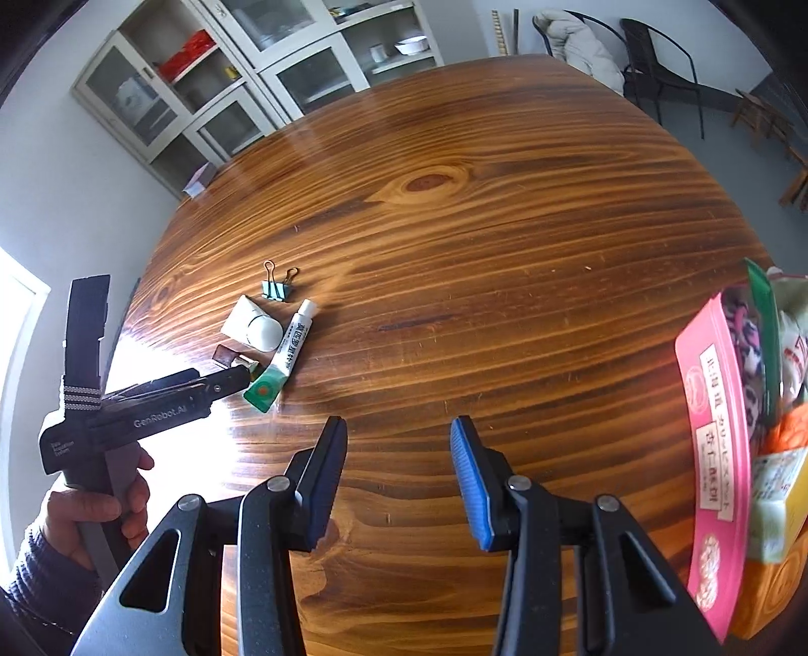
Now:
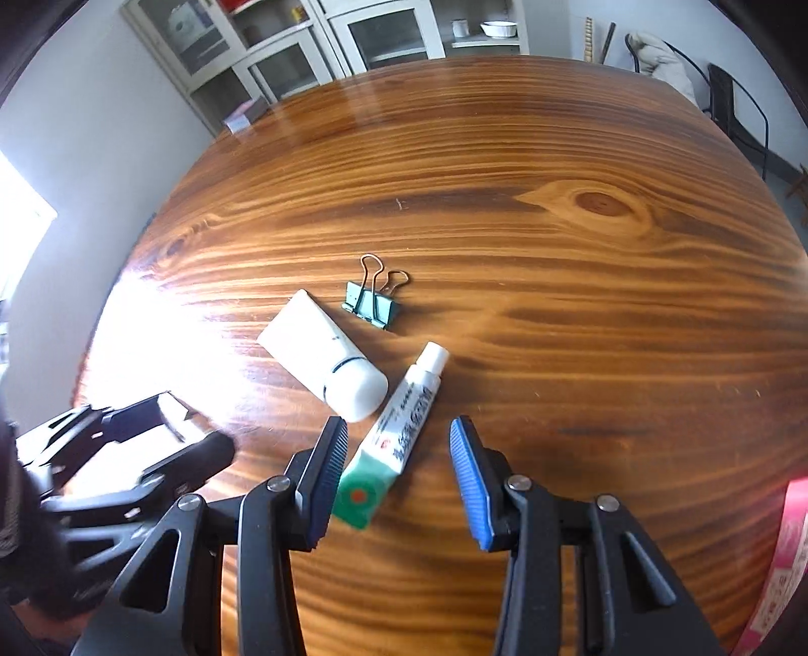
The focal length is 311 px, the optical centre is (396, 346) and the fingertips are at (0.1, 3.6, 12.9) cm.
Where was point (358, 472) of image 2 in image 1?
[263, 377]
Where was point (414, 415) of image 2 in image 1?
[294, 340]
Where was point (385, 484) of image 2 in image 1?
[279, 383]
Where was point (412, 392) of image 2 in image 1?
[292, 327]
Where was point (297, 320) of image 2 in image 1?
[241, 311]
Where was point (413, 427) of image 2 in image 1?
[294, 347]
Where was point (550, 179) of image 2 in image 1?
[391, 179]
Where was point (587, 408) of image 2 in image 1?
[399, 311]
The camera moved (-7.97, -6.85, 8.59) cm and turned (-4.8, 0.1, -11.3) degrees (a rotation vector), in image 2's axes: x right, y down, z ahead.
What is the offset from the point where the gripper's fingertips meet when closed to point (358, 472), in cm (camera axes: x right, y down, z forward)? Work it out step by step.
In image 1: (263, 377)
Lens distortion: small
With the camera's turn undone = (263, 377) rotated by (4.8, -0.1, 11.3) degrees = (262, 324)
Parallax in y = 324 - 472 = -148 px
Pixels from centre = 324 - 346 = -22 px
Depth = (focal length * move down - pixels from centre * move ahead) / parallax = (311 * (-6.85) - (-22) * 8.59) / (-148) = (-2130.35 - (-188.98)) / (-148) = -1941.37 / (-148) = 13.1 cm
Right of the camera ≈ -1.7 cm
Down from the camera ≈ 5.7 cm
From the fingertips = (right, down, depth) - fingertips = (-1.7, 5.7, 13.1) - (0.1, 3.6, 12.9) = (-1.8, 2.1, 0.2) cm
Between the fingers? no
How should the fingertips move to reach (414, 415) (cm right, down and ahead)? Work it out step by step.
In image 1: (294, 340)
Lens distortion: small
With the camera's turn undone = (294, 340) rotated by (4.8, -0.1, 11.3) degrees = (298, 294)
Parallax in y = 294 - 415 = -121 px
Pixels from centre = 294 - 346 = -52 px
Depth = (focal length * move down - pixels from centre * move ahead) / parallax = (311 * (-6.85) - (-52) * 8.59) / (-121) = (-2130.35 - (-446.68)) / (-121) = -1683.67 / (-121) = 13.9 cm
Right of the camera = (x - centre x) * depth / focal length = (414 - 396) * 13.9 / 311 = 0.8 cm
Down from the camera = (y - centre y) * depth / focal length = (415 - 346) * 13.9 / 311 = 3.1 cm
From the fingertips = (right, down, depth) - fingertips = (0.8, 3.1, 13.9) - (0.1, 3.6, 12.9) = (0.7, -0.5, 1.0) cm
Between the fingers? maybe
